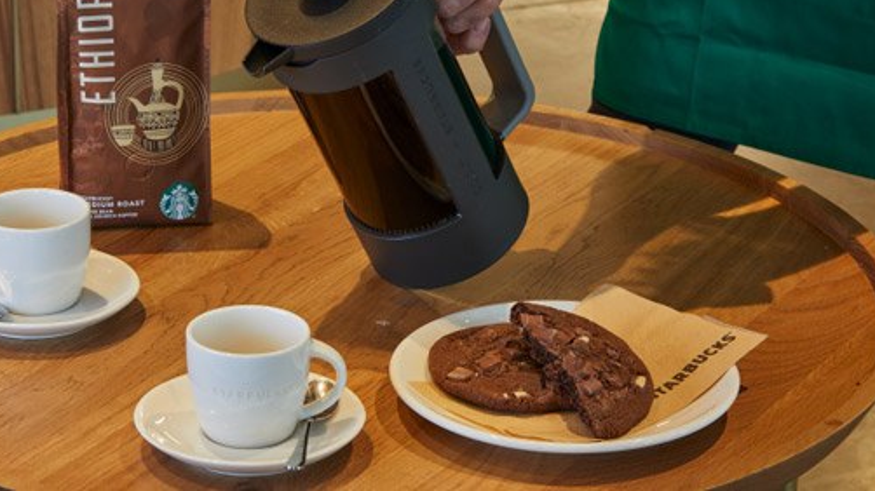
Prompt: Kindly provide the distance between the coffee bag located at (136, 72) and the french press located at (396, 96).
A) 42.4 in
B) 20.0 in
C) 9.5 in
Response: C) 9.5 in

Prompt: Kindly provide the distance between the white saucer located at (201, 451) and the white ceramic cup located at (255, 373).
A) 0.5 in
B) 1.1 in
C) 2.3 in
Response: C) 2.3 in

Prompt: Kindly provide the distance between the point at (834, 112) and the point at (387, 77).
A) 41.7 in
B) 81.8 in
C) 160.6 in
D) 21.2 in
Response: D) 21.2 in

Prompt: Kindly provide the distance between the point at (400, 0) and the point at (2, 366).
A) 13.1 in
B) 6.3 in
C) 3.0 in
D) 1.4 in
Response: A) 13.1 in

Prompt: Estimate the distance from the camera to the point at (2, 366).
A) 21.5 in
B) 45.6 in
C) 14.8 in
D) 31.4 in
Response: B) 45.6 in

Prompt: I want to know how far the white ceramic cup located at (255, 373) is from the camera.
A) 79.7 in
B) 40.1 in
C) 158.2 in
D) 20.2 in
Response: B) 40.1 in

